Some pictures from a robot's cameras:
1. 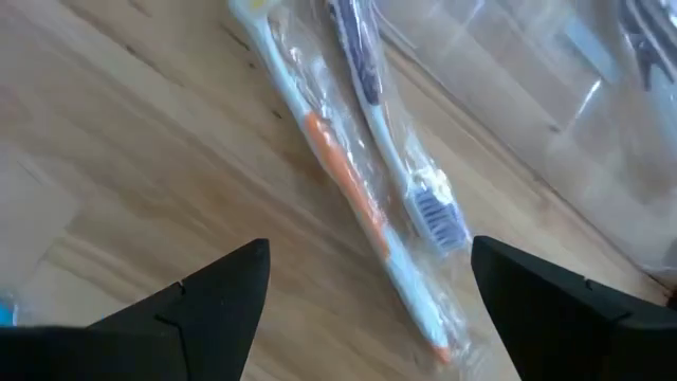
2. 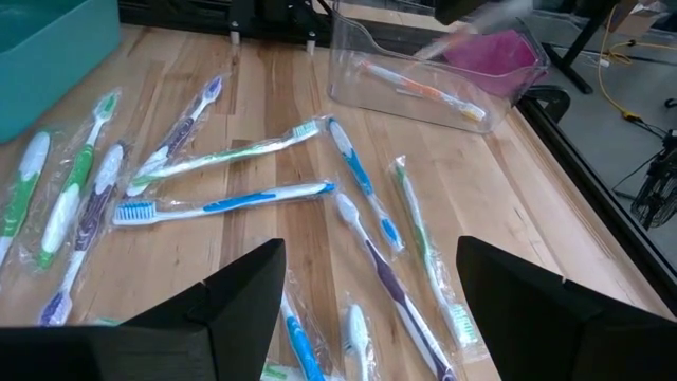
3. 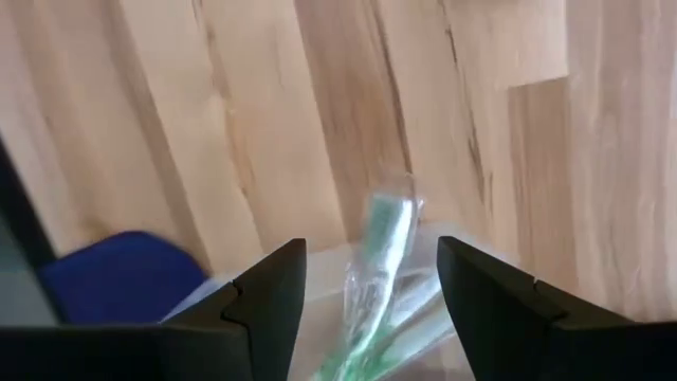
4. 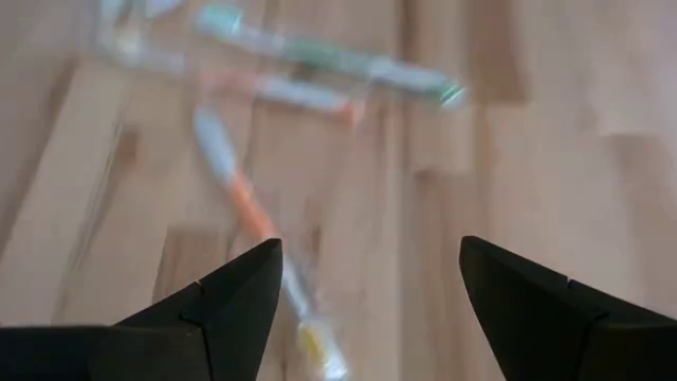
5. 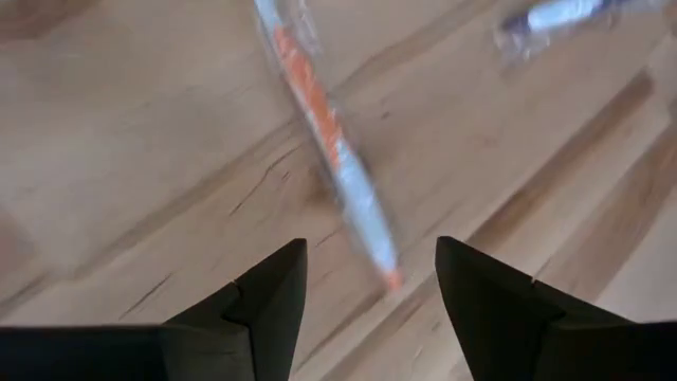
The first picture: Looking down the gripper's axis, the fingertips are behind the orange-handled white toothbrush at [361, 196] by three centimetres.
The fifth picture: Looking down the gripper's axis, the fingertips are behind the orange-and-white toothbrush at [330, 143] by five centimetres.
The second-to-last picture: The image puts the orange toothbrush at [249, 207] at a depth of twenty centimetres.
